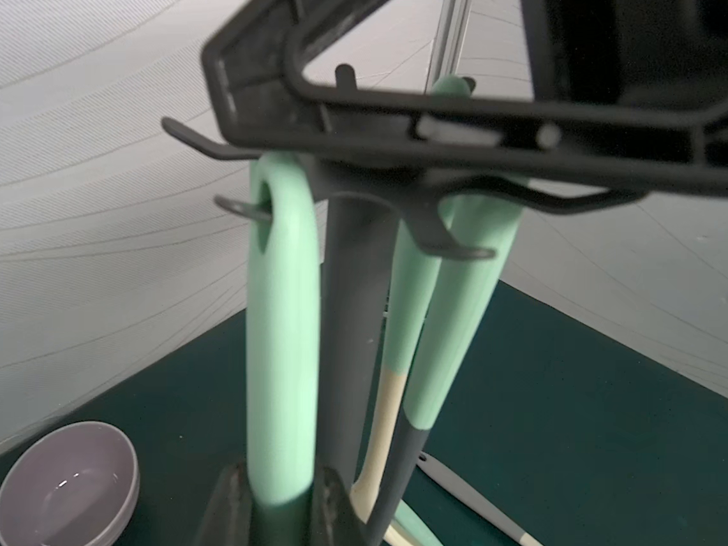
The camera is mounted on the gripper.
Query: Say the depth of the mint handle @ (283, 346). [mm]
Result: approximately 75 mm
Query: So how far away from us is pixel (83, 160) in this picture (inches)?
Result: approximately 13.7 in
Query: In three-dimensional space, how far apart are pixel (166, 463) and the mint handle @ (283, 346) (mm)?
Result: approximately 438 mm
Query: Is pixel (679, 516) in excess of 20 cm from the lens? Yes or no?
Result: yes
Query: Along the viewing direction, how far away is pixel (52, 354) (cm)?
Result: approximately 41.0 cm
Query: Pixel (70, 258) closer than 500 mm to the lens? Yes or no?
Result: yes
